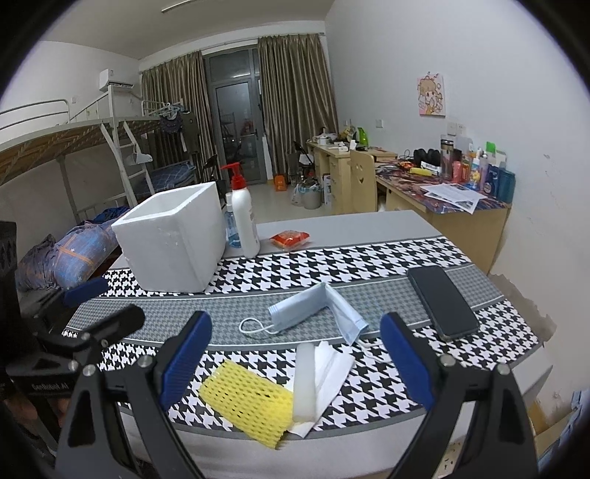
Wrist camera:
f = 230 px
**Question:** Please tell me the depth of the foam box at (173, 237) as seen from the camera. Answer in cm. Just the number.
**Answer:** 32.6

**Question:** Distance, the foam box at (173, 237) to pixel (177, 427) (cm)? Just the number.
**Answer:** 27.9

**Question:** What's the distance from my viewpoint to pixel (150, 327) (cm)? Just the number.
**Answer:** 31.8

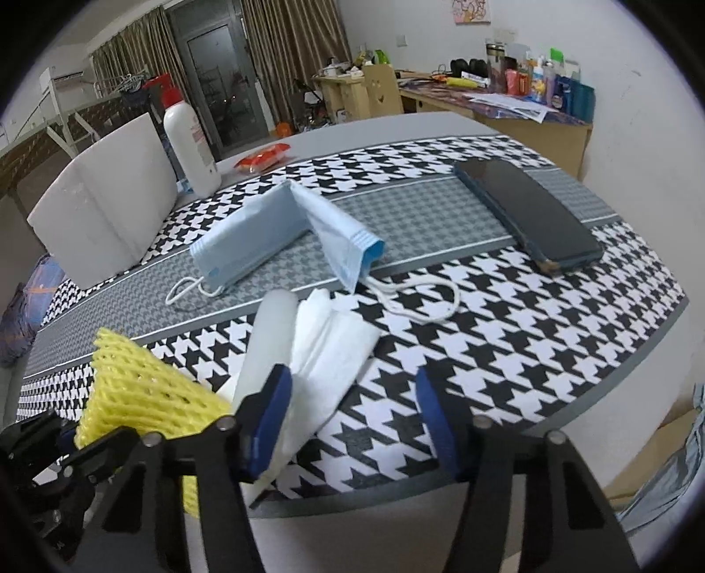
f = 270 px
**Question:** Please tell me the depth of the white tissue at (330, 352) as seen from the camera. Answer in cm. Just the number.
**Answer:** 13.4

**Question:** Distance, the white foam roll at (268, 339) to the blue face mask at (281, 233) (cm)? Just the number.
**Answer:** 9.3

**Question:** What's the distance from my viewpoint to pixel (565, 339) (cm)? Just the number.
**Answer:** 12.2

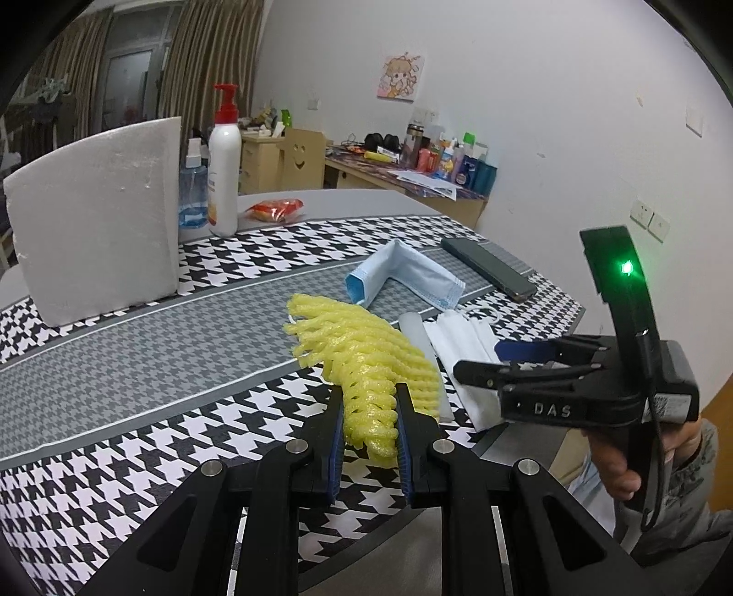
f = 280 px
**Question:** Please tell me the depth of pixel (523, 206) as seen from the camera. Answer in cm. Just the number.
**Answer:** 99.5

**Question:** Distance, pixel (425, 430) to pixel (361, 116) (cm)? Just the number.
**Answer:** 191.8

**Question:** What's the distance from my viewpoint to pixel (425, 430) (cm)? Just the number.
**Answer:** 8.9

